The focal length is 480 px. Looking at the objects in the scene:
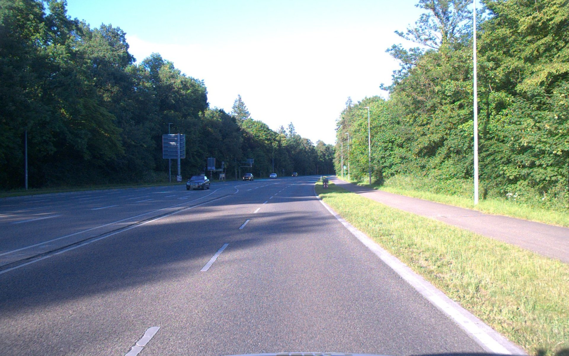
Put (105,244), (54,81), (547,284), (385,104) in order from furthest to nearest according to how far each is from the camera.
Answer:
(385,104)
(54,81)
(105,244)
(547,284)

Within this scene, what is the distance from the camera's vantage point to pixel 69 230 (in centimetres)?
1351

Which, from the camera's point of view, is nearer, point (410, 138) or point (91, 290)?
point (91, 290)

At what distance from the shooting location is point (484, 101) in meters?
23.3

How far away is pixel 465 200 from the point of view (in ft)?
72.3

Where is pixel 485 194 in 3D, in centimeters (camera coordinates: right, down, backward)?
(925, 85, -2256)

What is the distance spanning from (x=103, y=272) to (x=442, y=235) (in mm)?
8444

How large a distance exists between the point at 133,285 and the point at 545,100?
1837 cm

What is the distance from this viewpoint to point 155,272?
7723 millimetres

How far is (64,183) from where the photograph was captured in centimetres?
4689

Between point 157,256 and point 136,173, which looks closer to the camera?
point 157,256

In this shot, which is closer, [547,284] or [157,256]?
[547,284]

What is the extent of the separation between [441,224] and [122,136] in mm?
47392

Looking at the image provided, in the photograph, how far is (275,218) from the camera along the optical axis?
1730 cm

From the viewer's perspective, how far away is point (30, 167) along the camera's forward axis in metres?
44.5

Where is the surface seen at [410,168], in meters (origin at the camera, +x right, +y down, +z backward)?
(10.31, -0.54, -40.75)

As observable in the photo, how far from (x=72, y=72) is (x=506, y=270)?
1646 inches

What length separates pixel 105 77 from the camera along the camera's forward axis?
64333 mm

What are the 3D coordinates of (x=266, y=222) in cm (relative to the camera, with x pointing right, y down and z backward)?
(-76, 150, -1586)

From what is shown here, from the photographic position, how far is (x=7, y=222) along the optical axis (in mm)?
15796

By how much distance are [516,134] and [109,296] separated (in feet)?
56.2

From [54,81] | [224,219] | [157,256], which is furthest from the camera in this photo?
[54,81]

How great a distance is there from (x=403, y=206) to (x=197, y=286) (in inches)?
708
